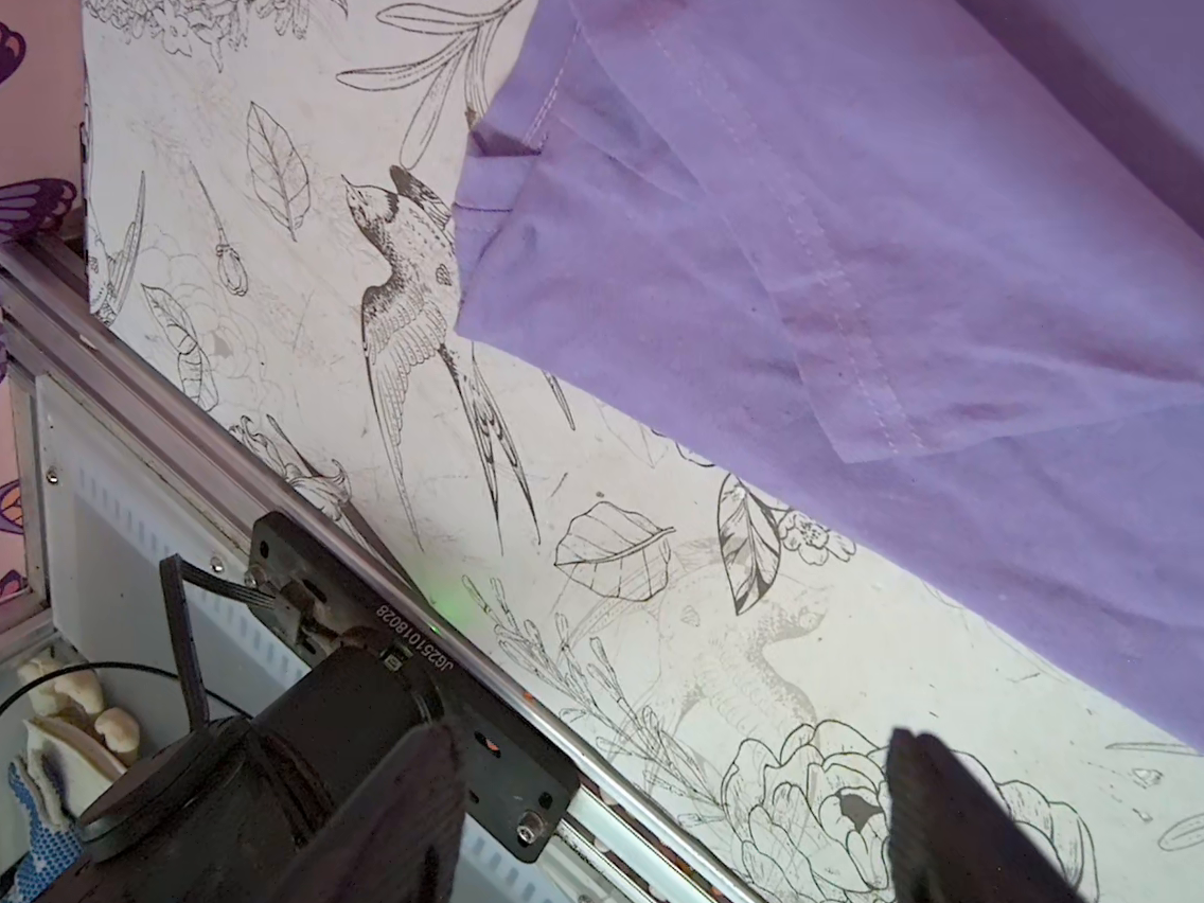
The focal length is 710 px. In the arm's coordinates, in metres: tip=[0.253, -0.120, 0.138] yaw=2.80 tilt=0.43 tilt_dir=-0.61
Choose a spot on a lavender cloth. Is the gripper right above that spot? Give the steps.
Lavender cloth: pixel (796, 224)
Going straight down, the gripper lands at: (857, 400)
Gap right in the image ~ -0.020 m
Gap up in the image ~ 0.047 m
Image right, in the arm's axes = (cos(yaw), sin(yaw)) = (cos(2.80), sin(2.80)) = (-0.942, 0.335)
Image up, in the arm's axes = (-sin(yaw), cos(yaw)) = (-0.335, -0.942)
Move = gap right * image right + gap up * image up = -0.020 * (-0.942, 0.335) + 0.047 * (-0.335, -0.942) = (0.003, -0.051) m
Target = tip + move = (0.253, -0.120) + (0.003, -0.051) = (0.256, -0.171) m
Distance to move = sqrt(0.003**2 + (-0.051)**2) = 0.051 m
Lined up (within 0.02 m)? 0.051 >= 0.02, so no
